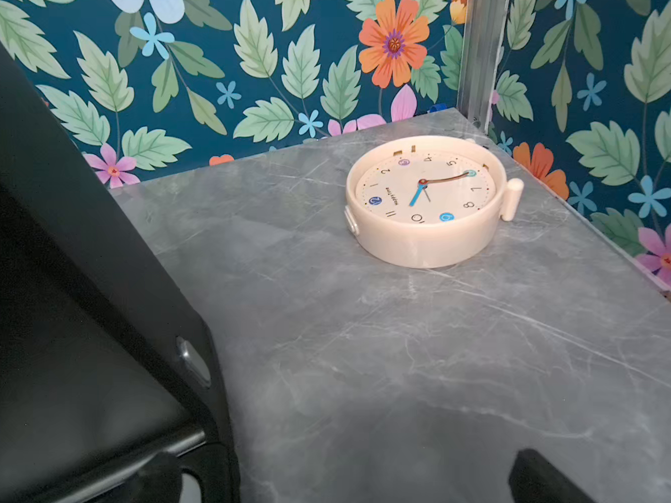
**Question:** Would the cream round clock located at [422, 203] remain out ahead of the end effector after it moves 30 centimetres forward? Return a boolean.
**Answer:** False

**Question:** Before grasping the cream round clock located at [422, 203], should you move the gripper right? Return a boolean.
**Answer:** True

